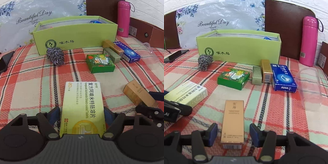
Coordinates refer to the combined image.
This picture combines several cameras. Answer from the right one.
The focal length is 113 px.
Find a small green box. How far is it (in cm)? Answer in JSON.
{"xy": [233, 78], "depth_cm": 25.4}
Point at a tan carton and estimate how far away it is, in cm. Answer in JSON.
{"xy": [233, 121], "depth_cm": 14.4}
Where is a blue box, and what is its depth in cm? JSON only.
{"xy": [282, 78], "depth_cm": 25.5}
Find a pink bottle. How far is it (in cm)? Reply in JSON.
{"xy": [308, 41], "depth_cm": 30.4}
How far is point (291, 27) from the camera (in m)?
0.343
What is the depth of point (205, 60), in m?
0.310
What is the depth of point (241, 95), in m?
0.240
